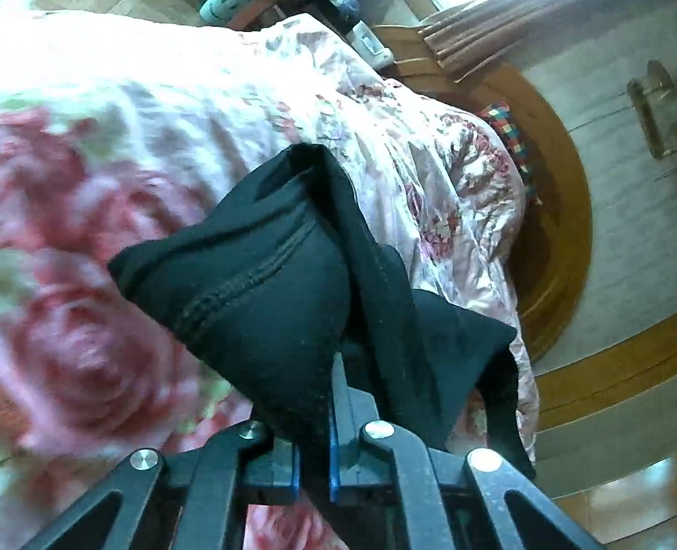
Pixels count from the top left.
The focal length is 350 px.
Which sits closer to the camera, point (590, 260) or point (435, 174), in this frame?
point (435, 174)

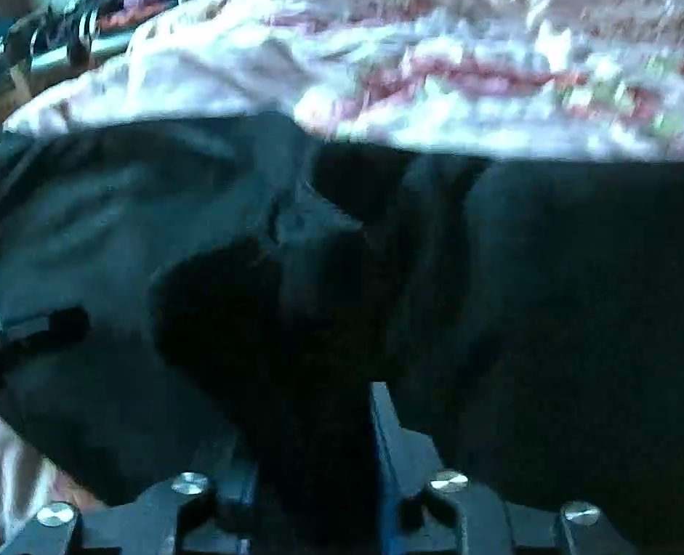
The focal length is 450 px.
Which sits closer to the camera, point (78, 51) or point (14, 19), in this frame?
point (78, 51)

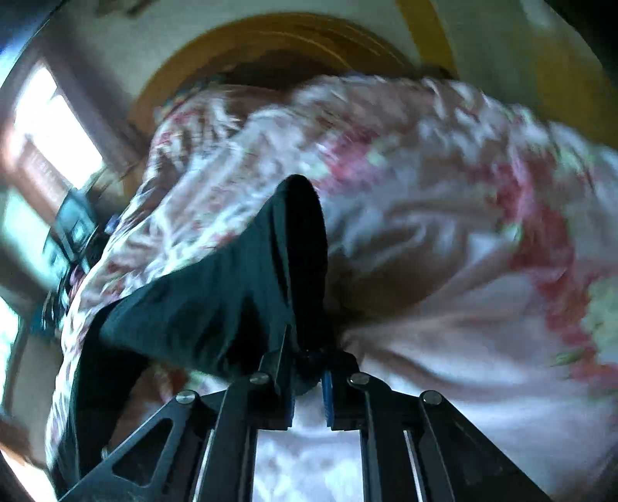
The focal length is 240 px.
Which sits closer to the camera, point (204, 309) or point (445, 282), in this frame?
point (445, 282)

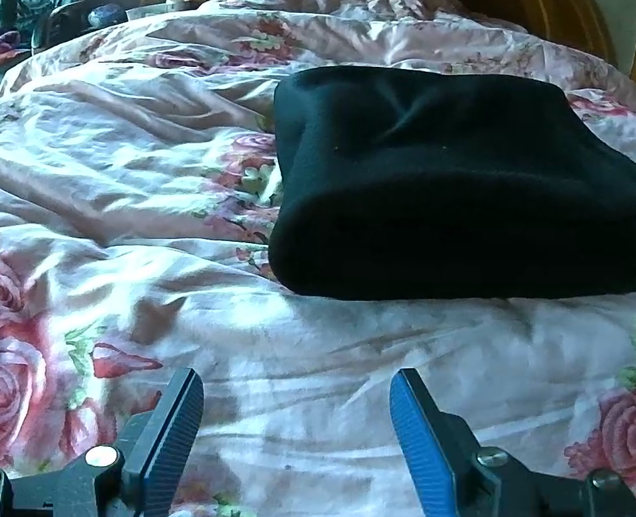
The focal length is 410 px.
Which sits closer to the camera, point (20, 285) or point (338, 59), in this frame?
point (20, 285)

